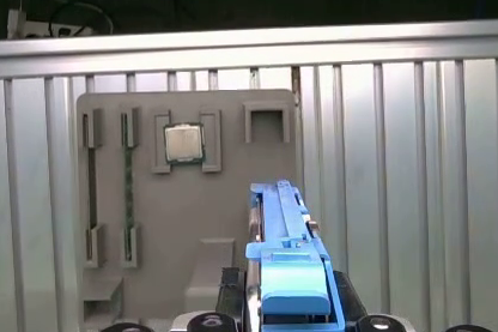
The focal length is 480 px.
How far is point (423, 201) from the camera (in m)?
0.46
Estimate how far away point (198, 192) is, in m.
0.45
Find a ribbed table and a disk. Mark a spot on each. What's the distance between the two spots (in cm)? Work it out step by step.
Ribbed table: at (472, 209), depth ≈ 46.3 cm
Disk: at (283, 225), depth ≈ 17.8 cm
Gap across the image ≈ 21.0 cm
Depth gap = 46.3 - 17.8 = 28.5 cm
Straight-line distance = √(gap across the image² + depth gap²) = √(21.0² + 28.5²) = 35.4 cm
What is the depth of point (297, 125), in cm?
46.3
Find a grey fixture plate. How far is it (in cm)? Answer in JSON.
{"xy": [186, 209], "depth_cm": 45.0}
